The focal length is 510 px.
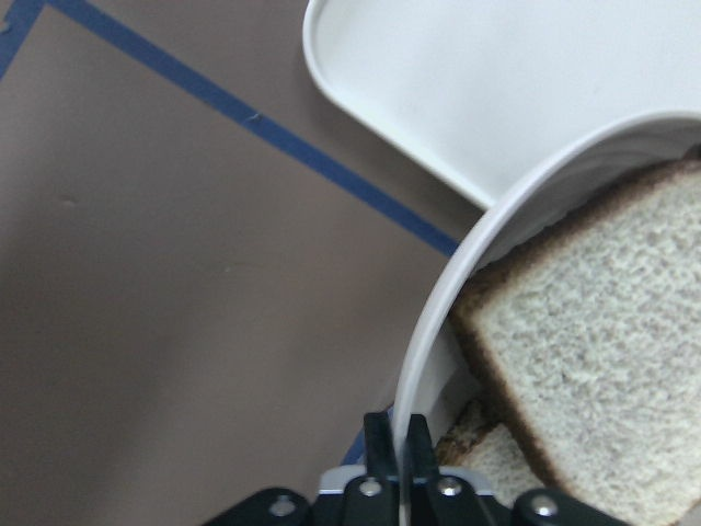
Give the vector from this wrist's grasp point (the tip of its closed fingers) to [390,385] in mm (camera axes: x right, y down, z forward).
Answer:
(8, 10, 123)

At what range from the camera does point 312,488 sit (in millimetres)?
283

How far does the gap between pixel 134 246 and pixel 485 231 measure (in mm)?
178

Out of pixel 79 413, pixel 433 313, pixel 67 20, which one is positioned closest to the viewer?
pixel 433 313

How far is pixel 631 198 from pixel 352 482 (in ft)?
0.38

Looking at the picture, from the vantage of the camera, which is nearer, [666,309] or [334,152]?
[666,309]

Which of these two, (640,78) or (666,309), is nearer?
(666,309)

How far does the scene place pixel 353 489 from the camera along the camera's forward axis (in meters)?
0.11

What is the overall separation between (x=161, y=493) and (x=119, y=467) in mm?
26

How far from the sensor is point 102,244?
9.56 inches

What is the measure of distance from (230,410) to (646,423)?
7.64 inches

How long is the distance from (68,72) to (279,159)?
10.1 cm

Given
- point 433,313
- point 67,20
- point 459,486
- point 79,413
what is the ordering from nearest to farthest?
point 459,486 < point 433,313 < point 67,20 < point 79,413

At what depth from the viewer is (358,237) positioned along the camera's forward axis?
0.27 meters

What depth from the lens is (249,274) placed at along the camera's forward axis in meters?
0.26

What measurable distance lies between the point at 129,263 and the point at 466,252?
0.17 meters

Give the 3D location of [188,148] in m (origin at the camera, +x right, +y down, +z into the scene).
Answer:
(-0.081, -0.055, 0.246)

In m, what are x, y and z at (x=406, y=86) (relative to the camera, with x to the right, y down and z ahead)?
(0.026, -0.089, 0.257)

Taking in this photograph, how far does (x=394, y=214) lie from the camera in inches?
10.74

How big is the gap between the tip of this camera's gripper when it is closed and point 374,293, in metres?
0.12

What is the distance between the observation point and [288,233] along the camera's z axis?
0.859ft

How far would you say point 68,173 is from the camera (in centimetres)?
23.5

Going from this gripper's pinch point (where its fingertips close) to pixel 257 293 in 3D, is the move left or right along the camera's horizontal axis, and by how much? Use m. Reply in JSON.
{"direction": "left", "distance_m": 0.062}

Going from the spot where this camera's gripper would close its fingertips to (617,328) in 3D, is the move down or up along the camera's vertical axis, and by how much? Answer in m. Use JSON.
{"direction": "up", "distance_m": 0.038}

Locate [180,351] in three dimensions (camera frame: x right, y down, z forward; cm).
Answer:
(-8.9, 4.5, 25.9)

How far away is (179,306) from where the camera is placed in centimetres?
25.6

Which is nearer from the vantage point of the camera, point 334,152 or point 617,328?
point 617,328
